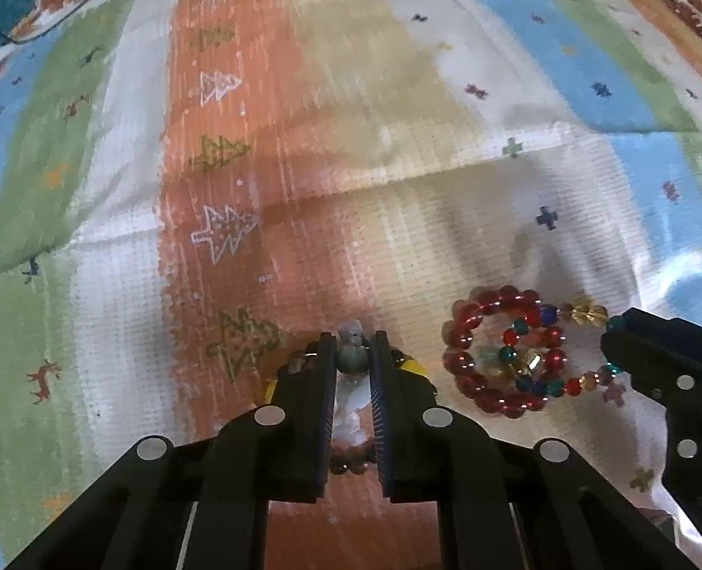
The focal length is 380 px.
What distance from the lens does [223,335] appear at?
0.188 meters

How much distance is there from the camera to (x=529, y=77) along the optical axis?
25.5cm

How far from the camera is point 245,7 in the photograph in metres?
0.286

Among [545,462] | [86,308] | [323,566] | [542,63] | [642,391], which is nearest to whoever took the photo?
[545,462]

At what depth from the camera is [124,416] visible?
16.9 centimetres

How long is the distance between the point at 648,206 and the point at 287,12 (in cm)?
35.0

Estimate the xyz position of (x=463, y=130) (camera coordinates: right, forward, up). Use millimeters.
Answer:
(76, 232, 103)

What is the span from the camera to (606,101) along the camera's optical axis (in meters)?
0.252

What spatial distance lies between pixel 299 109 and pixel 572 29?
1.058 ft

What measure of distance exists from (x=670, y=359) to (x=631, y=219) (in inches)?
6.05

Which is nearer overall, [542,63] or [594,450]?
[594,450]

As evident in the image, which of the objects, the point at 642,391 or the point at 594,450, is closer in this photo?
the point at 642,391

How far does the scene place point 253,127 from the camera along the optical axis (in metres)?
0.236

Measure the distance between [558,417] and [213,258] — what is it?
0.210 meters

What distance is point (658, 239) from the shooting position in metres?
0.206

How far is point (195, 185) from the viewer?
0.719 ft

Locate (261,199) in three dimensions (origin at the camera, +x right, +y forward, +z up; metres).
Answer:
(-0.053, 0.216, 0.050)
